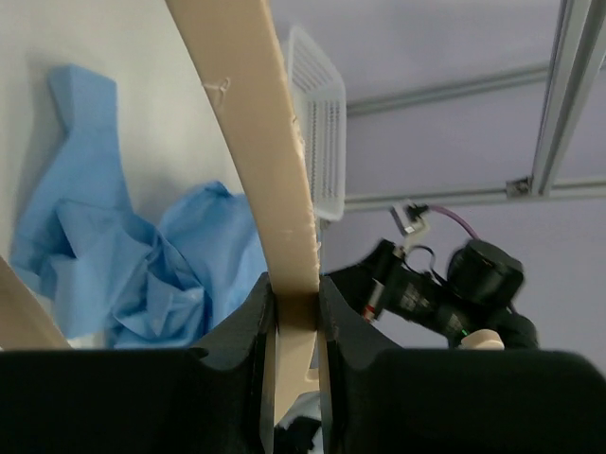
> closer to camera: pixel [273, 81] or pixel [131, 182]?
pixel [273, 81]
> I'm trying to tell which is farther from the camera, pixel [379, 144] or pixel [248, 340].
pixel [379, 144]
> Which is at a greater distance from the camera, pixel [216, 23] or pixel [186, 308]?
pixel [186, 308]
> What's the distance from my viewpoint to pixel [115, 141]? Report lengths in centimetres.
45.9 cm
